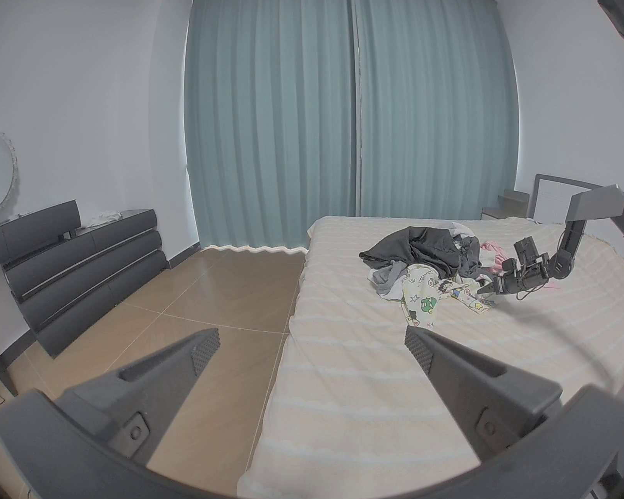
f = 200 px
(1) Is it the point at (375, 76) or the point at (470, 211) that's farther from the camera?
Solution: Probably the point at (470, 211).
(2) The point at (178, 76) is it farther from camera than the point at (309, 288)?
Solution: Yep.
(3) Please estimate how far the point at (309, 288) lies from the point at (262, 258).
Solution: approx 1.28 m
